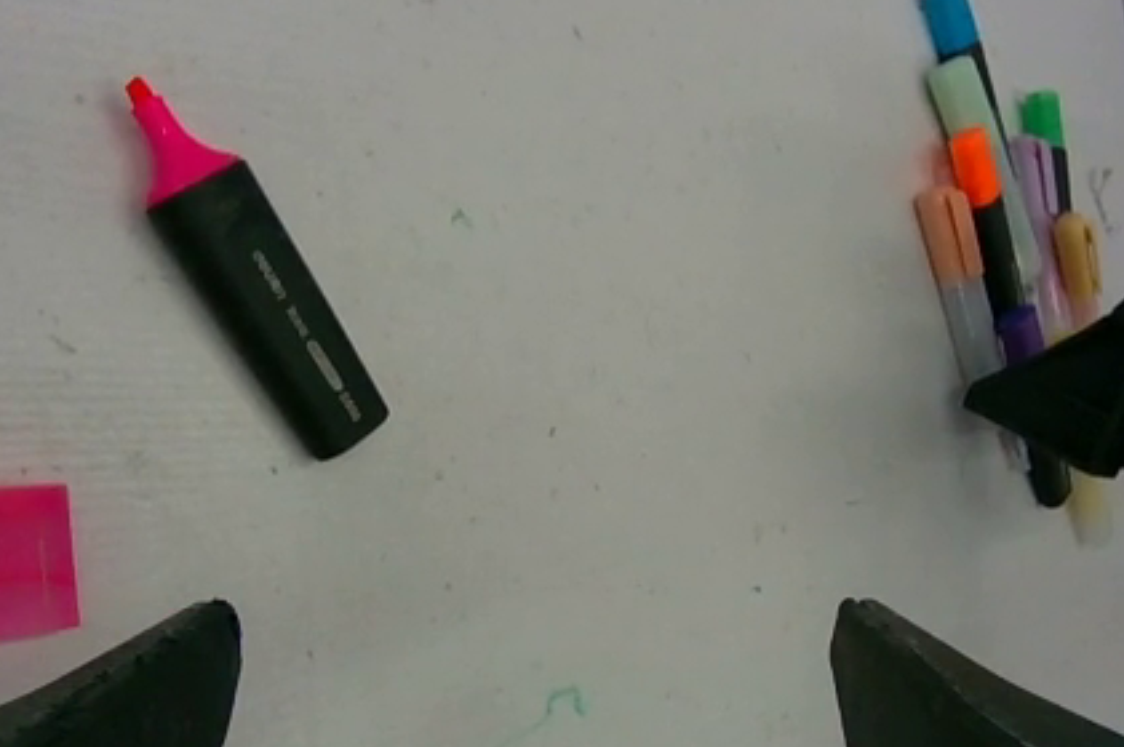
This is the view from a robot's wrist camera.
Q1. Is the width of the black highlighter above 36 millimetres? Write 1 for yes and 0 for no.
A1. 0

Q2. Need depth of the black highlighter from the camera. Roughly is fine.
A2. I'd estimate 248 millimetres.

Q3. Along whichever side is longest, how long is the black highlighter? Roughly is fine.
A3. 98 millimetres, roughly.

